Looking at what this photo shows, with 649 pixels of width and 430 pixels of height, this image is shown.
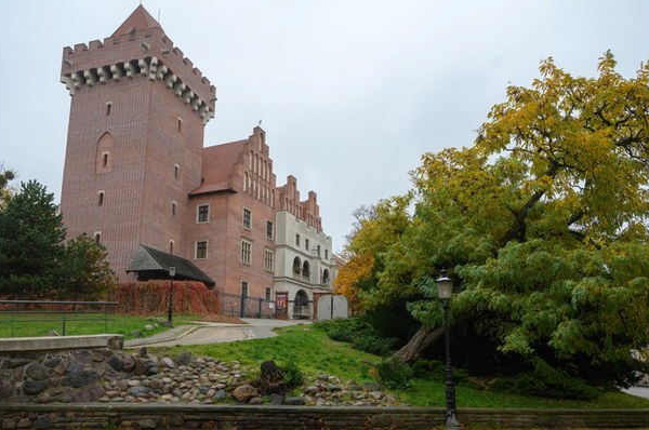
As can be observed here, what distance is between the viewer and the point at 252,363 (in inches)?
574

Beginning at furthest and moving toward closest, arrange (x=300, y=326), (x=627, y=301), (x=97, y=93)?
1. (x=97, y=93)
2. (x=300, y=326)
3. (x=627, y=301)

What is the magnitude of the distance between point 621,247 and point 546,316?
227 cm

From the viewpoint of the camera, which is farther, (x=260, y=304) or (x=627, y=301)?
(x=260, y=304)

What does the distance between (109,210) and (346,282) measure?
16082 millimetres

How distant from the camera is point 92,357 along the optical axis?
42.9 feet

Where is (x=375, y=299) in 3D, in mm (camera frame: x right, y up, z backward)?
(1677, -2775, -17933)

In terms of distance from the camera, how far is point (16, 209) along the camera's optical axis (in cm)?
2608

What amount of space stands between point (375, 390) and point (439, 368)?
361 centimetres

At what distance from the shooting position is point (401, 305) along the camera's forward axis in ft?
63.3

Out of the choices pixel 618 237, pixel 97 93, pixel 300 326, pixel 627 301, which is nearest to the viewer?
pixel 627 301

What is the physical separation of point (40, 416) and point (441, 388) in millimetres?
9777

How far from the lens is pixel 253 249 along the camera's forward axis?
4369 centimetres

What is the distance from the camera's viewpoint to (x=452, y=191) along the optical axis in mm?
15393

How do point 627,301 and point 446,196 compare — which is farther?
point 446,196

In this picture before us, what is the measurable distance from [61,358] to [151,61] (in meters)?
27.9

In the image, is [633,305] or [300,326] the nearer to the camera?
[633,305]

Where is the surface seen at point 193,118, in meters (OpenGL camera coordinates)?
(-10.08, 7.42, -41.97)

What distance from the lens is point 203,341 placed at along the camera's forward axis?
1792 cm

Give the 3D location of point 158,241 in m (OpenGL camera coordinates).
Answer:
(-11.01, -1.76, -36.29)

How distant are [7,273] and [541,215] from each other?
23.1m

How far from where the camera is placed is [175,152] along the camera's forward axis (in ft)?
129

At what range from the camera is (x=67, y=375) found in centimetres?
1254
